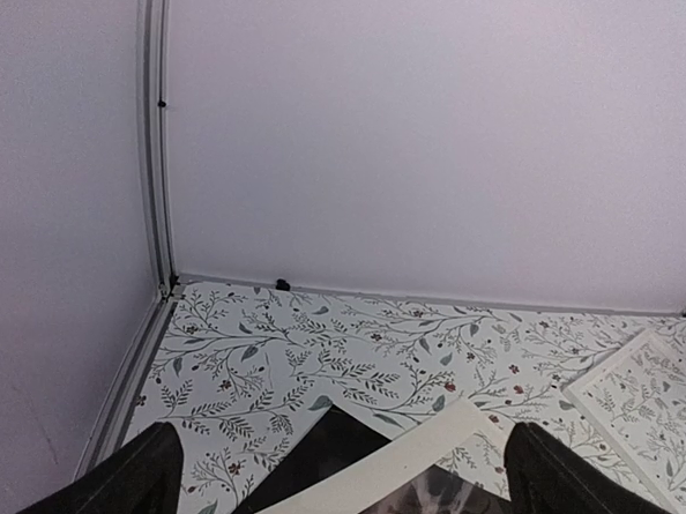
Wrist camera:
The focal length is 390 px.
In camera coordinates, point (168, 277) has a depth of 0.610 m.
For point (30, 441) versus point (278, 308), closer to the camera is point (30, 441).
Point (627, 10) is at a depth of 0.396 m.
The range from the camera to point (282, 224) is 0.586 m.
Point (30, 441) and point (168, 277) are 0.376 m apart.
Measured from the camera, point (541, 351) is 0.567 m away.
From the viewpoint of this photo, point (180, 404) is 0.412 m away.
